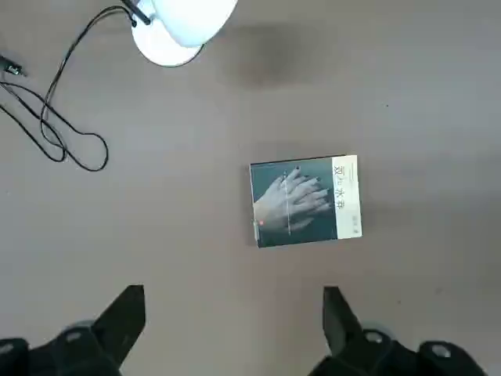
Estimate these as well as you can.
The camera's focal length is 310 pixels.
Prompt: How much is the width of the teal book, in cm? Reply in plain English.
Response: Just about 20.8 cm.

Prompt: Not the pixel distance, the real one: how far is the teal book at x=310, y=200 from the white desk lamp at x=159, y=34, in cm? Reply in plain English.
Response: Estimated: 42.3 cm.

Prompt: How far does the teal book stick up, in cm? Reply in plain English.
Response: It stands 3.1 cm high.

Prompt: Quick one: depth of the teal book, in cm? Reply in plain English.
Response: 59.3 cm or so.

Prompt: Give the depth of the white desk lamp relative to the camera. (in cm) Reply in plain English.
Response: Somewhere near 56.4 cm.

